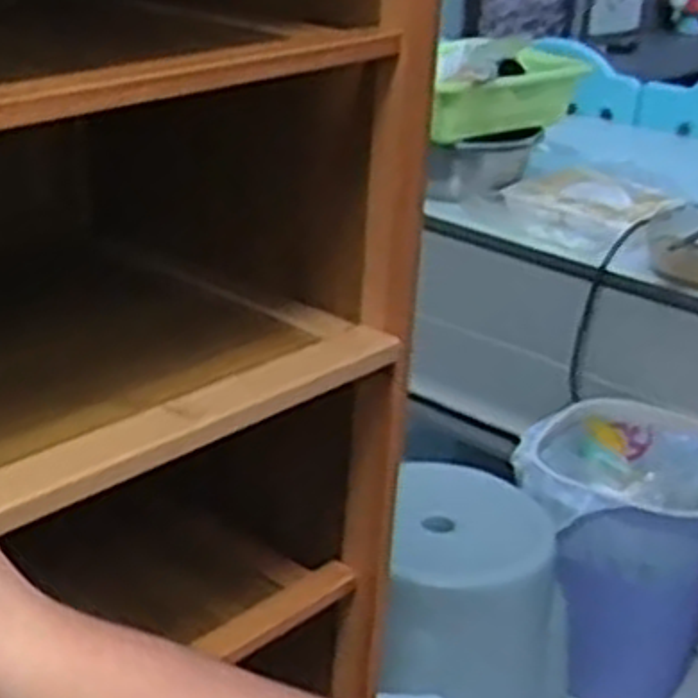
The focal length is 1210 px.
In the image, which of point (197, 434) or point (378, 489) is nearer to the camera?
point (197, 434)

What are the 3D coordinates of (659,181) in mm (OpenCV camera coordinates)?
(493, -265, 1980)

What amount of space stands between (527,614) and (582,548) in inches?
4.31

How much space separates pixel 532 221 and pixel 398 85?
3.383ft

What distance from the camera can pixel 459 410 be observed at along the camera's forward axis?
1741mm

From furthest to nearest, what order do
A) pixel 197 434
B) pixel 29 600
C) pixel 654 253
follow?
pixel 654 253, pixel 197 434, pixel 29 600

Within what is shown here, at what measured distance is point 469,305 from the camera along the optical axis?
5.566 feet

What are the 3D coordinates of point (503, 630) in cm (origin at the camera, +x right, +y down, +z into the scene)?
(16.6, 30.3, 129.5)

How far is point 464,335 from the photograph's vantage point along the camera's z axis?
172.1 cm

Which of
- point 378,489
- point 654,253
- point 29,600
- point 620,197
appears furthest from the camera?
point 620,197

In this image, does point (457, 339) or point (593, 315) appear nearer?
point (593, 315)

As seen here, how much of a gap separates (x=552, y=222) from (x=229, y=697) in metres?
1.297

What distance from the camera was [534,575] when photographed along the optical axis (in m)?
1.299

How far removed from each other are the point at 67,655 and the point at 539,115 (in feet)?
5.007

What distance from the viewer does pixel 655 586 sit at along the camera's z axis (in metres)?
1.392

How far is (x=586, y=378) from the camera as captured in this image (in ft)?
5.188

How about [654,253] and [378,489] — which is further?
[654,253]

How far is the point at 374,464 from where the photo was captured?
72.3cm

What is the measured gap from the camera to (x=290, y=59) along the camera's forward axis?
55.9cm

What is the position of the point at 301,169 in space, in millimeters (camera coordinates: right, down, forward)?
(-29, -107, 729)

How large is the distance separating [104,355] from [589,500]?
742mm

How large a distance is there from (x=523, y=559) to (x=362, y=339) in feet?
2.330

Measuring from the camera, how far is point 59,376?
2.497 feet
